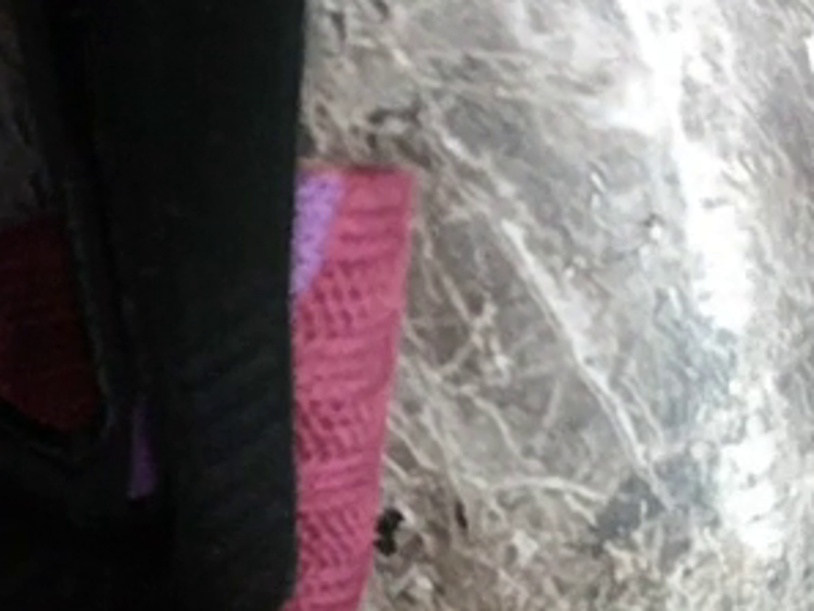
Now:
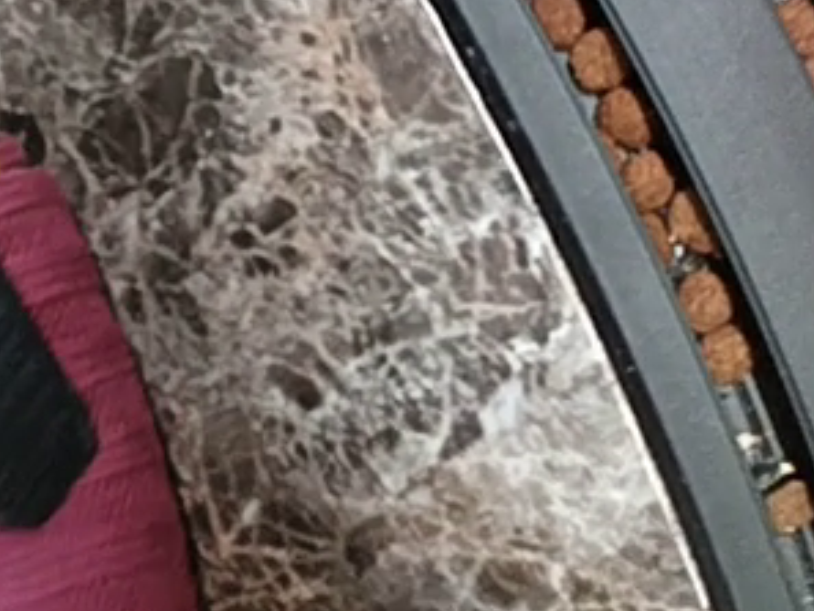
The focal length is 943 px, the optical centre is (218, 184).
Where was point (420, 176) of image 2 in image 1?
out of view
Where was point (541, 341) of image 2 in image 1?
out of view
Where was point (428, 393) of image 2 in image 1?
out of view
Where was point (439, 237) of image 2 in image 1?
out of view
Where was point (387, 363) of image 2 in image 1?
out of view
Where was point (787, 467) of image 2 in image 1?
out of view
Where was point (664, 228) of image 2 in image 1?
out of view
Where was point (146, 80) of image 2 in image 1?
out of view
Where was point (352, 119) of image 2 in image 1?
out of view
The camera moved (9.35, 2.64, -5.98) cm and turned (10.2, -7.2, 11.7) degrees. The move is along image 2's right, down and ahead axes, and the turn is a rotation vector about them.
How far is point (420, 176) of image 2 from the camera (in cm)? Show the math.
Same point in image 1: out of view, so can't triangulate
Estimated depth: about 11.9 cm
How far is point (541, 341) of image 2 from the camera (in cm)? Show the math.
Same point in image 1: out of view, so can't triangulate
Estimated depth: about 11.3 cm
